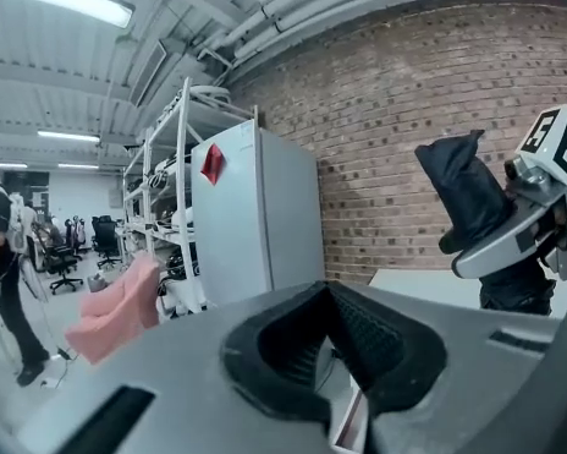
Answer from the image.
Q1. What's the length of the vector from the point seen at (x=467, y=200) to the spot at pixel (x=425, y=31)? Give it in m.
A1. 1.392 m.

Q2. What depth does the camera see the spot at pixel (x=452, y=77) at? Give it in m.
A2. 0.529 m.

Q3. What's the distance from my viewpoint to the spot at pixel (x=234, y=256)? Give it in m.
A3. 0.812 m.

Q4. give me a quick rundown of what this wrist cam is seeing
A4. Indoor workshop or office space, with the gripper's black padded fingers in the foreground. Behind them are a pale fridge-like cabinet, white shelving loaded with gear and a brick wall, with part of another robotic device on the right. Office chairs, a pink draped item and a partly visible person are on the left.

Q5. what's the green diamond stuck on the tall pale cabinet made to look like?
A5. The diamond on the cabinet is red, not green, and I can't make out what it depicts.

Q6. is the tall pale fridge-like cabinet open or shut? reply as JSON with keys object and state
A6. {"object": "tall pale fridge-like cabinet", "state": "shut"}

Q7. Compute the depth of the point seen at (x=467, y=200) in camera coordinates. Give it in m.
A7. 0.127 m.

